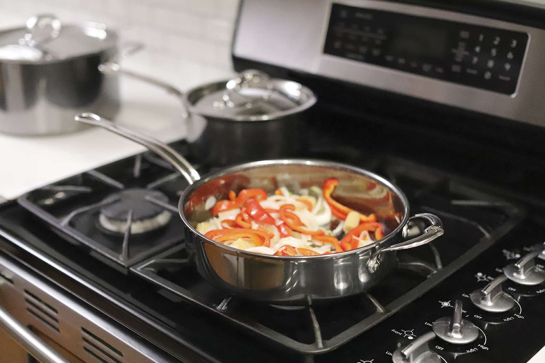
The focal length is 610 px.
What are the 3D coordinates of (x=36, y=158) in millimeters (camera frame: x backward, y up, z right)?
(-1160, 45, -451)

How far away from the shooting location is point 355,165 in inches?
44.5

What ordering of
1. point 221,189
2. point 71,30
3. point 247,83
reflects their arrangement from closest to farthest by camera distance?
point 221,189 < point 247,83 < point 71,30

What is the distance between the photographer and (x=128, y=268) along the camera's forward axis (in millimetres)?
791

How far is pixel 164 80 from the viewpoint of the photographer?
1.59 meters

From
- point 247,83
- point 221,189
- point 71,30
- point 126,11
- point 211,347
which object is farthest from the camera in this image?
point 126,11

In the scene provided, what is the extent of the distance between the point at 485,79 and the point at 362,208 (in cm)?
29

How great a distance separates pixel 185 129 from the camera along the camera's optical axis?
4.33ft

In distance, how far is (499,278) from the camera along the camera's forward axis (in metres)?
0.73

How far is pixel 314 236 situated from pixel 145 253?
0.75 feet

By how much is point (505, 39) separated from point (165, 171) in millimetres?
626

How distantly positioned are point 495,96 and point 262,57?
484 mm

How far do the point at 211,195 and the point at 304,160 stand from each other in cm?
15

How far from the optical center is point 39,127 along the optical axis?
4.07 ft

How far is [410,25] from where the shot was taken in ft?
3.35

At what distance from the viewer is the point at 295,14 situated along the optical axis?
117 cm

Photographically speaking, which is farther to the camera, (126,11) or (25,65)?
(126,11)

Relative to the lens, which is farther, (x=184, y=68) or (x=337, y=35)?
(x=184, y=68)

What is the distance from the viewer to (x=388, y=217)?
0.84 metres

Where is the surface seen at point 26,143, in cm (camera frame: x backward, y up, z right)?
(-123, 8, -50)

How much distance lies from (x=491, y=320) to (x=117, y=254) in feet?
1.57

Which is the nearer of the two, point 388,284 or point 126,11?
point 388,284

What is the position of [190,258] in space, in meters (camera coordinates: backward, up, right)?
(-0.76, -0.10, -0.10)
